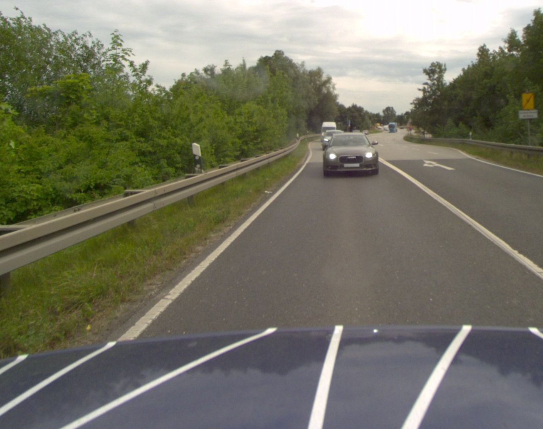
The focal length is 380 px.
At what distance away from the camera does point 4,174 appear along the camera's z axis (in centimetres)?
677

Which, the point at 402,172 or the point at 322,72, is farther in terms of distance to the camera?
the point at 322,72

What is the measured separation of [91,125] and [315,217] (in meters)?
6.48

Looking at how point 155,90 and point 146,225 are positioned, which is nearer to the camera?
point 146,225

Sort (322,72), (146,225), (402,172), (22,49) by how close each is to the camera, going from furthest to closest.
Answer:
1. (322,72)
2. (402,172)
3. (22,49)
4. (146,225)

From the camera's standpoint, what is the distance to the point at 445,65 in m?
45.4

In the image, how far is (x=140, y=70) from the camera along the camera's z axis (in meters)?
9.87

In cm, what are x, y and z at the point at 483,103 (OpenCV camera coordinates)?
(2397, -1207, 3790)

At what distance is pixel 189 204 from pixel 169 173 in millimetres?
3794

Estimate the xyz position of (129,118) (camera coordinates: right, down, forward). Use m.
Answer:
(-3.47, -2.44, 9.98)

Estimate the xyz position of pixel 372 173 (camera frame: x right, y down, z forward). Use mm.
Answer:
(3553, -1388, 12740)

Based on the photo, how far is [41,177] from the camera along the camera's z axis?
275 inches

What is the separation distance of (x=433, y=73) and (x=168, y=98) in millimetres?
46449

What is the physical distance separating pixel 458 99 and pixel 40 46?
48.9 m

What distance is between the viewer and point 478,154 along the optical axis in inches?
754

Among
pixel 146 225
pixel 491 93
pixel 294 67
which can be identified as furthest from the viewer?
pixel 294 67

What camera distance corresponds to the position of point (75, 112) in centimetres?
1081

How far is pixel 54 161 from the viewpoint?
7.72 m

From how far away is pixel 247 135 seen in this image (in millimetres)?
17950

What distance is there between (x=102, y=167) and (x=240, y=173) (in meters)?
3.13

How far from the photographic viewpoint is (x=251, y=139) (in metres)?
18.7

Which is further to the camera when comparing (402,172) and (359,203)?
(402,172)

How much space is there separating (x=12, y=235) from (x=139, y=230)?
2376 mm
